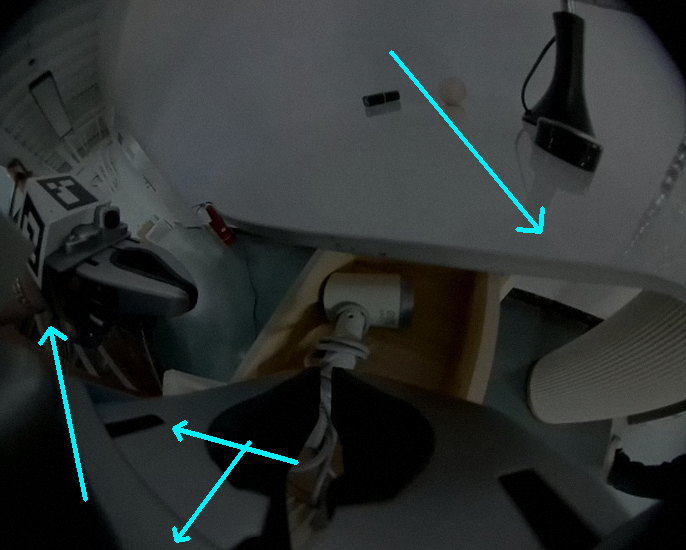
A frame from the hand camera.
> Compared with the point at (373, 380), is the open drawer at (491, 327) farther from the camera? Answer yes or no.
Yes.
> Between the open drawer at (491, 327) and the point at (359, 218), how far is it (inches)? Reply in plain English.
It comes to 6.6 inches.
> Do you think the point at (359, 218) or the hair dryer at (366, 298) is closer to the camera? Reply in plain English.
It's the point at (359, 218).
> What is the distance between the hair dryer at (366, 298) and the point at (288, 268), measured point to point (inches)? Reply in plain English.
About 45.6 inches apart.
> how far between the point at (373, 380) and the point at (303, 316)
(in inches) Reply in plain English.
Somewhere around 6.7 inches.
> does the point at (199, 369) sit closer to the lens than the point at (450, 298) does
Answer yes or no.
No.
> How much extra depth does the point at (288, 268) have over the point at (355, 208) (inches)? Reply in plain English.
About 46.8 inches.
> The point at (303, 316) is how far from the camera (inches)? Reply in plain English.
The point at (303, 316) sits about 9.3 inches away.
